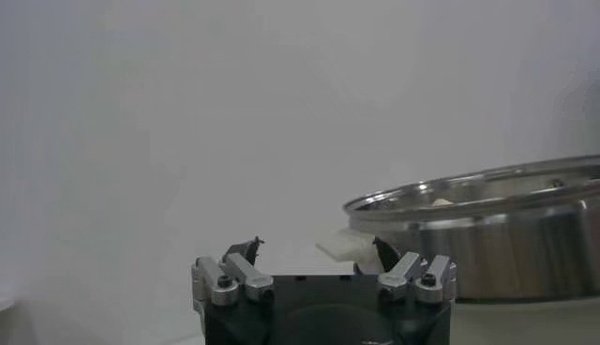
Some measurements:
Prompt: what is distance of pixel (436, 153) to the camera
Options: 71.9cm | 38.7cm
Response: 71.9cm

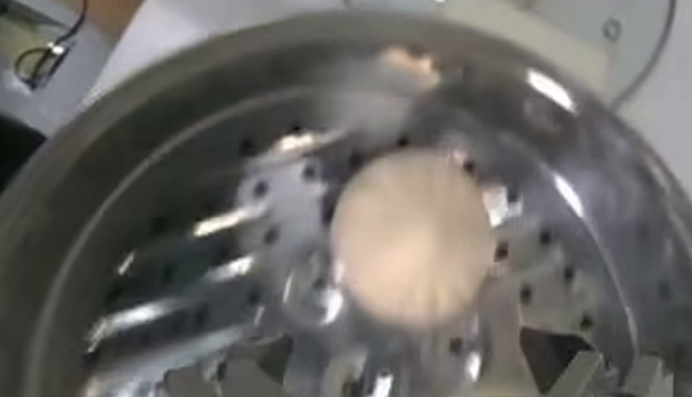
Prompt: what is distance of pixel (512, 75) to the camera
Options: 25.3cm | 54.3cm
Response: 25.3cm

